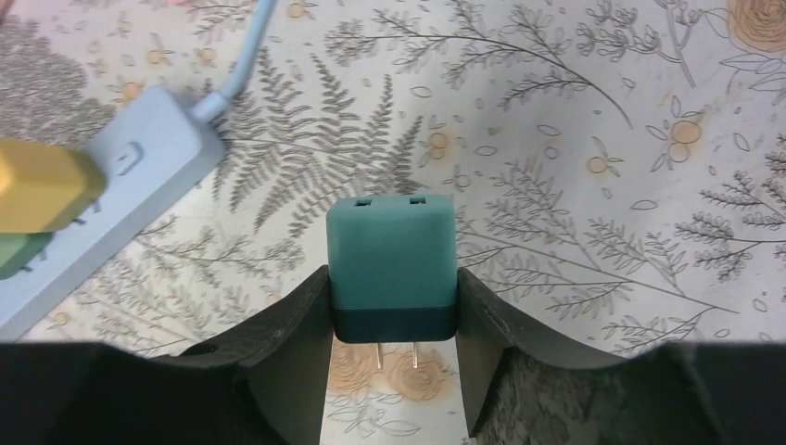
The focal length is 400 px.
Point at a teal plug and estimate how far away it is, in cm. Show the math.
Position in the image: (391, 232)
Opposite edges: (329, 272), (456, 266)
Span in pixels = √((456 − 329)² + (272 − 266)²) = 127 px
Physical span ≈ 3.9 cm
Depth = focal length × physical span ÷ span in pixels = 400 × 3.9 ÷ 127 = 12.3 cm
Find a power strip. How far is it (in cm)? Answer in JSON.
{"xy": [157, 150], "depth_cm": 20.0}
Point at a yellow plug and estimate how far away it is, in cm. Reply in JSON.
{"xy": [53, 183], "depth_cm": 17.7}
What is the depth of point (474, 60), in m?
0.202
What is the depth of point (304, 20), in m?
0.215
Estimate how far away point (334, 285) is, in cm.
12.6
